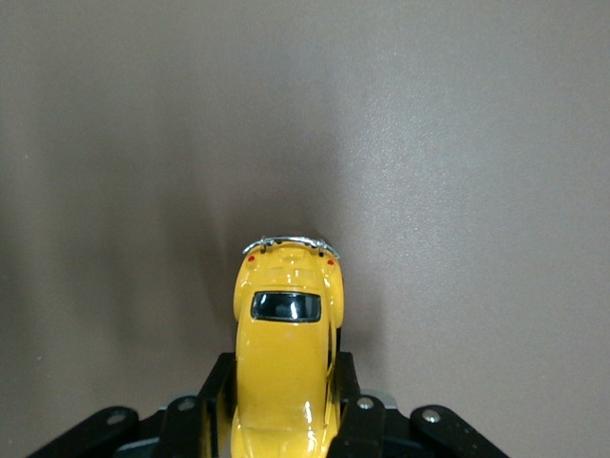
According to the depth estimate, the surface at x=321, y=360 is 137 mm from the camera.
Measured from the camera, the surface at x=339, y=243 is 163 mm away.
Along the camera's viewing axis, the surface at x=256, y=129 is 157 mm out.
